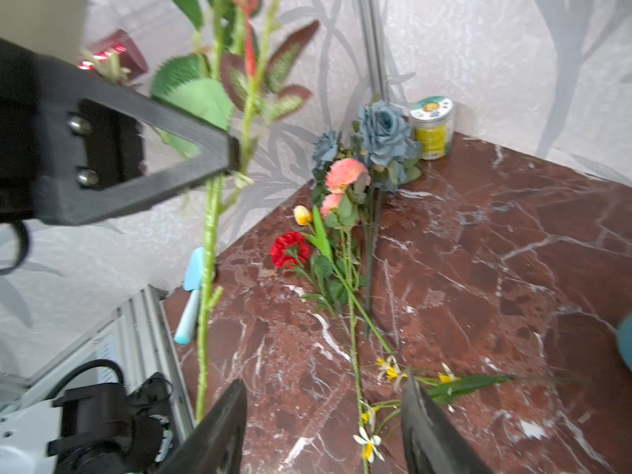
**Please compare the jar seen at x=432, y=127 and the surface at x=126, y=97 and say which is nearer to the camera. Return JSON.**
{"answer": "surface at x=126, y=97"}

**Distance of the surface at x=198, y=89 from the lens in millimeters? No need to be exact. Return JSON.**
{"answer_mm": 131}

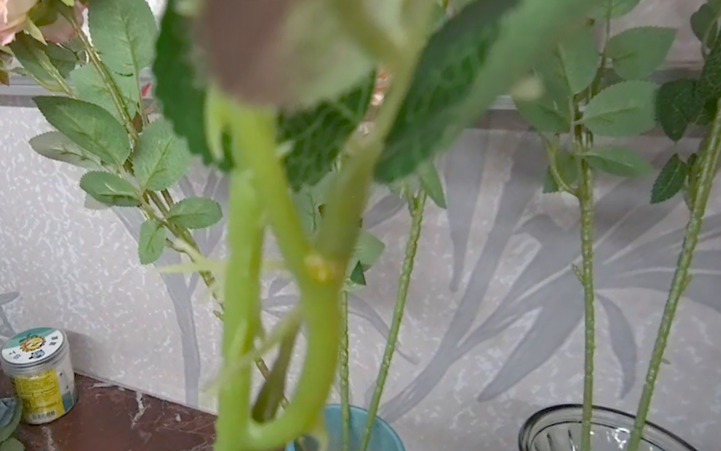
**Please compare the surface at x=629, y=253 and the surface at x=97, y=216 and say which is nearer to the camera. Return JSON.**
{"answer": "surface at x=629, y=253"}

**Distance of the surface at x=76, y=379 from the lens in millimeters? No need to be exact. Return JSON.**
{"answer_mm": 667}

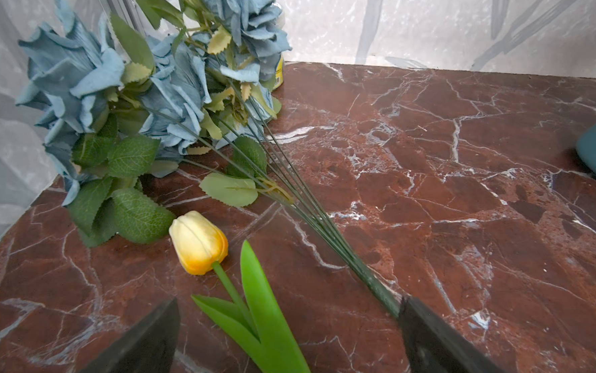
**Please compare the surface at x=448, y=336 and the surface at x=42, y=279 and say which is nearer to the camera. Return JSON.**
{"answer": "surface at x=448, y=336"}

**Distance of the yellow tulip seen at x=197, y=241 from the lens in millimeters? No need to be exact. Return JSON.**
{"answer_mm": 149}

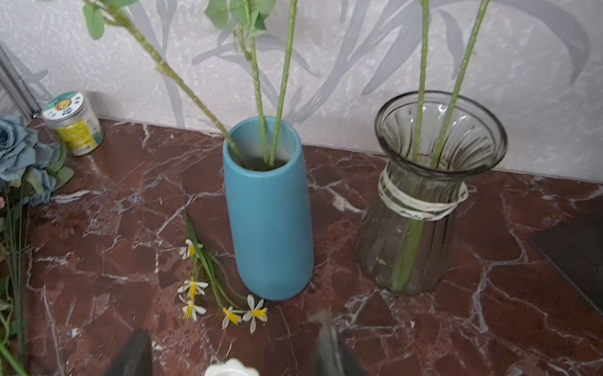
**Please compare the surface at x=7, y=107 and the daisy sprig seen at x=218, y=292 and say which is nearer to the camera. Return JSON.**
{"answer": "daisy sprig seen at x=218, y=292"}

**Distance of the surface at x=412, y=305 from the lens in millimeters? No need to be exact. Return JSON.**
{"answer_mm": 463}

